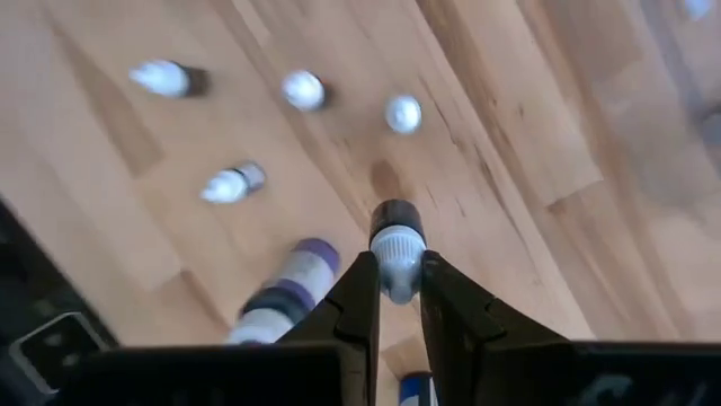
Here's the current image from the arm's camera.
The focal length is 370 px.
The spot at pixel <468, 125> sits 21 cm from the camera.
The picture puts the spot at pixel <367, 151> at a depth of 22 cm.
Along the camera's viewing axis, the spot at pixel <285, 138> is 22 cm out.
